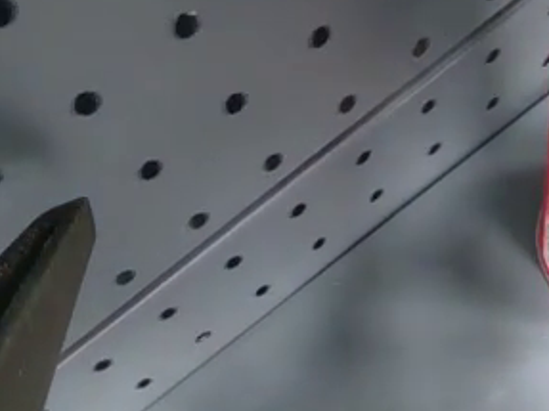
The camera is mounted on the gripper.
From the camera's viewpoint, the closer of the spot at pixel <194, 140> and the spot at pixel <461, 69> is the spot at pixel <194, 140>.
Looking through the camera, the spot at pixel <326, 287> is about 21.5cm away.
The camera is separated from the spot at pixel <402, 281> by 20.8cm.
